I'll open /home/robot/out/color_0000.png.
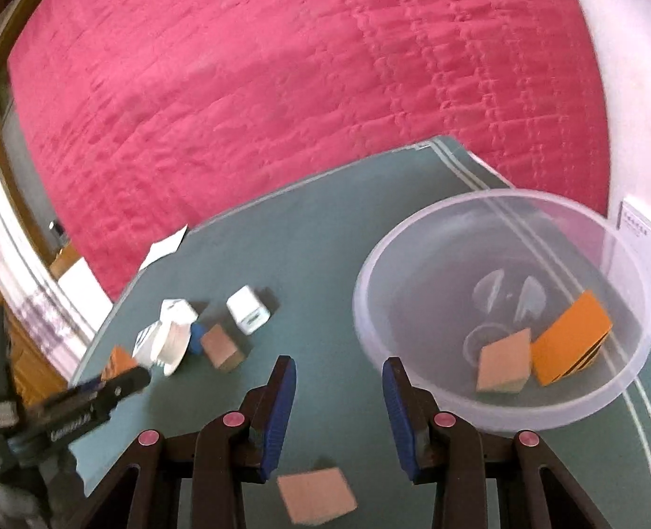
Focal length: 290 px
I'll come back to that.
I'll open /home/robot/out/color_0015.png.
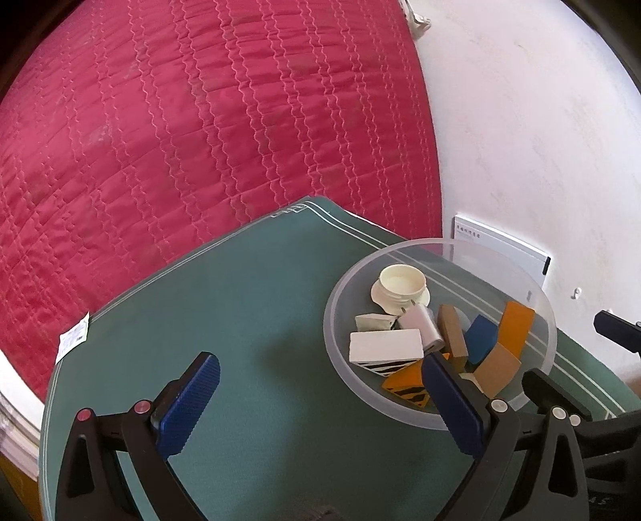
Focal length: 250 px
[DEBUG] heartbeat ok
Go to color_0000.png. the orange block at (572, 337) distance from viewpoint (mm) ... 116
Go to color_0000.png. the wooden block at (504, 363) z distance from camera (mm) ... 133
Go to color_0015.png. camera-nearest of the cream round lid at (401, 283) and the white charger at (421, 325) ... white charger
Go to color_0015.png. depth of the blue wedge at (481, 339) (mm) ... 172
